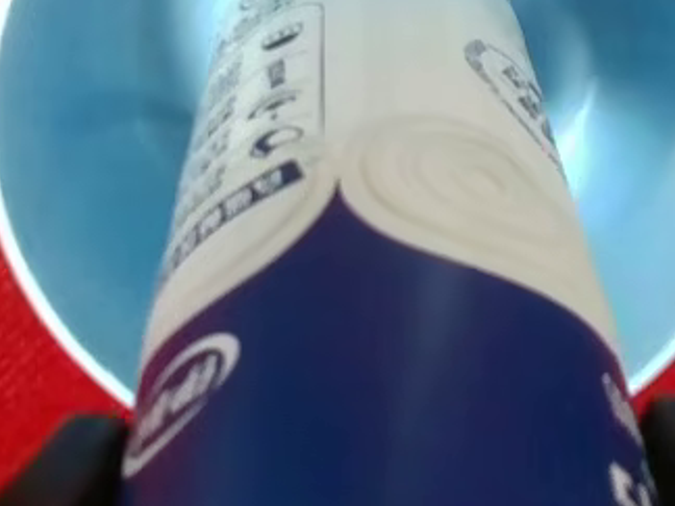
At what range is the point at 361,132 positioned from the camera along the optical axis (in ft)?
0.407

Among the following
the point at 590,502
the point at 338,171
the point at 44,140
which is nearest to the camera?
the point at 590,502

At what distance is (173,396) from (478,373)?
0.083ft

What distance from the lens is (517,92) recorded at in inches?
5.75

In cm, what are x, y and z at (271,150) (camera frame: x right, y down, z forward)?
(-0.7, -1.0, 12.6)

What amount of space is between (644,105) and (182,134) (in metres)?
0.083

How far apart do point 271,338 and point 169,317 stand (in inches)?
0.68

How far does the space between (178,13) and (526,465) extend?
15.2 centimetres

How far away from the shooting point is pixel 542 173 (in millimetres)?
131

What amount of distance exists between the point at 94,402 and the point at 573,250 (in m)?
0.162

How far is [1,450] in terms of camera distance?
0.267 m

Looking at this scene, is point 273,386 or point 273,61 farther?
point 273,61

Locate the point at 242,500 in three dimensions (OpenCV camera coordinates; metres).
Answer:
(-0.006, 0.017, 0.088)

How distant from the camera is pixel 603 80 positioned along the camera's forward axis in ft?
0.748

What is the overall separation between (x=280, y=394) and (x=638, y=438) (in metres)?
0.033

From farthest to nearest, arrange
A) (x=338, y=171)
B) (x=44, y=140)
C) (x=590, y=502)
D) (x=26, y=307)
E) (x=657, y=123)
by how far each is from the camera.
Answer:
(x=26, y=307), (x=657, y=123), (x=44, y=140), (x=338, y=171), (x=590, y=502)

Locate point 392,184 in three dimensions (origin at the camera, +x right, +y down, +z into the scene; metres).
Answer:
(0.005, -0.006, 0.115)

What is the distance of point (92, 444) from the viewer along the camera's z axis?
111 mm

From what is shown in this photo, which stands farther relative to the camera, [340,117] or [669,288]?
[669,288]

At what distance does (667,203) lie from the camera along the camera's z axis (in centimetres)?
20.9

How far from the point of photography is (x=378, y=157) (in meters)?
0.119

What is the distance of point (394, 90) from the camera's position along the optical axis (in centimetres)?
13.2

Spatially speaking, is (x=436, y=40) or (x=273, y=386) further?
(x=436, y=40)
